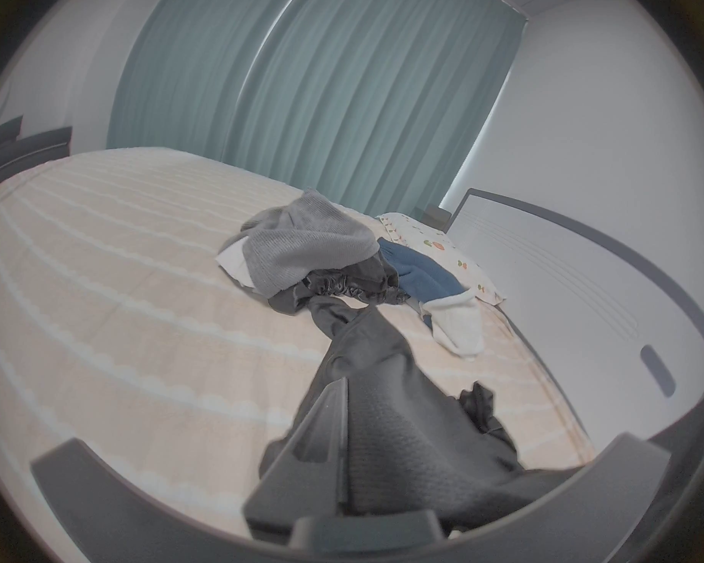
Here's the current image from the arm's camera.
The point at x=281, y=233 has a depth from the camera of 23.7 cm.
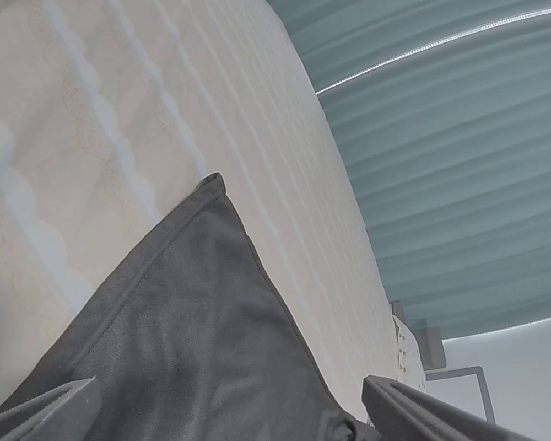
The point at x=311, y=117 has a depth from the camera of 84.9 cm.
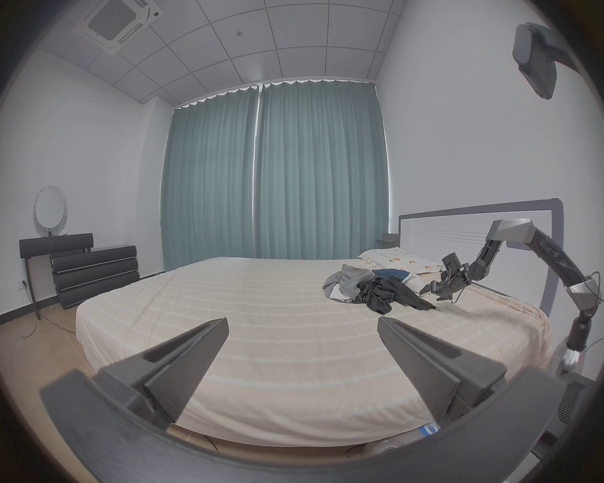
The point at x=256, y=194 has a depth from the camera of 195.7 cm.
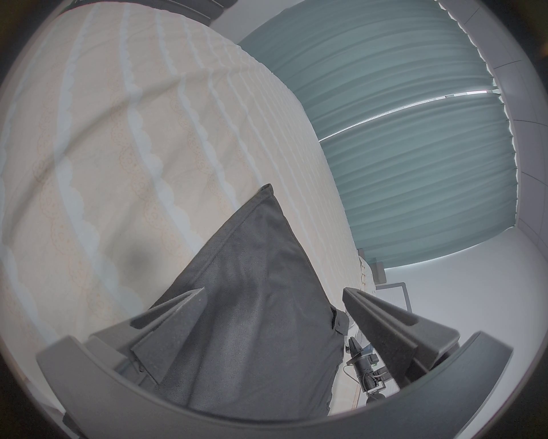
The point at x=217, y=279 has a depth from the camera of 13.5 cm.
